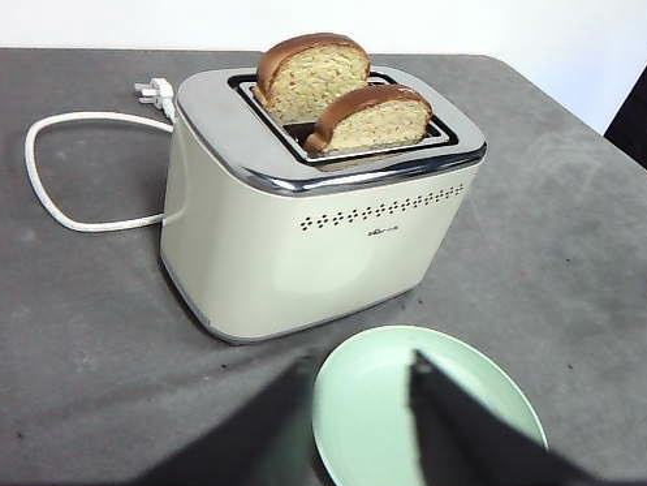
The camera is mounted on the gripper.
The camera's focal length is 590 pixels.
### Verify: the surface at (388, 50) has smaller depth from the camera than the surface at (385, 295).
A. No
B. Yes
A

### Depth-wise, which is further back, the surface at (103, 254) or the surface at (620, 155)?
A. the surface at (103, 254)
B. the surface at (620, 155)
B

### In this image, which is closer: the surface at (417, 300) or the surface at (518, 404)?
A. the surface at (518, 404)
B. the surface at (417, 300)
A

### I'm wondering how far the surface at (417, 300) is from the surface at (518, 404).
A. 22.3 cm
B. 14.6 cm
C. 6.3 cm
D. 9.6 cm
B

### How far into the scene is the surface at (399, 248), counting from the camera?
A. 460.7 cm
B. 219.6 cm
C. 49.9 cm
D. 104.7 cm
C

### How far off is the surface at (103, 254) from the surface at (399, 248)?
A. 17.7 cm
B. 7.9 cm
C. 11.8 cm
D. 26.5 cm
D

